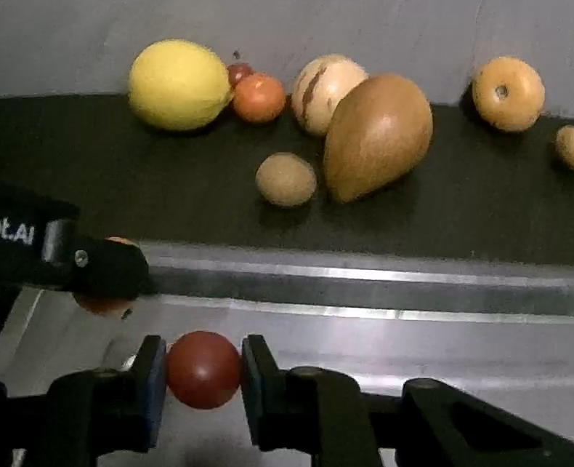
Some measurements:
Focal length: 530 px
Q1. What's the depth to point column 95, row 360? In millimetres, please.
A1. 214 millimetres

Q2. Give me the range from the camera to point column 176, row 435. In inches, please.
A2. 7.6 inches

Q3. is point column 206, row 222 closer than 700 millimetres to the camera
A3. yes

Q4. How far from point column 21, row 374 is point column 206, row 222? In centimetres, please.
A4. 12.0 centimetres

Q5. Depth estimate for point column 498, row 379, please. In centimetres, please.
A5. 21.3 centimetres

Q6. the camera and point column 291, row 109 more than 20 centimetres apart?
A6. yes

